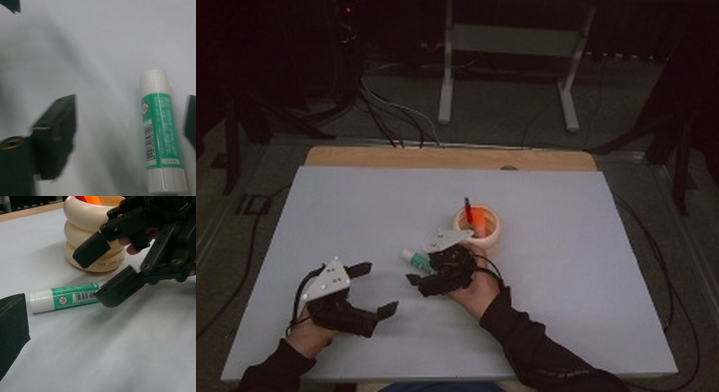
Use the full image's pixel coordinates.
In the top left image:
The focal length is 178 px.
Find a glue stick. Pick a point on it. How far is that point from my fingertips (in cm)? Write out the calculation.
Where the fingertips would meet: pixel (127, 108), depth ≈ 11.2 cm
Glue stick: pixel (161, 138), depth ≈ 12.4 cm
Forward = object depth - fingertip depth = 12.4 - 11.2 = 1.2 cm
Right of the fingertips ≈ 2.5 cm
Down from the fingertips ≈ 2.2 cm
Total distance = √(forward² + right² + down²) = √(1.2² + 2.5² + 2.2²) = 3.5 cm
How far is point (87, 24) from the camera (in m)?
0.232
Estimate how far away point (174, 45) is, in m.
0.208
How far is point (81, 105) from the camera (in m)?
0.168
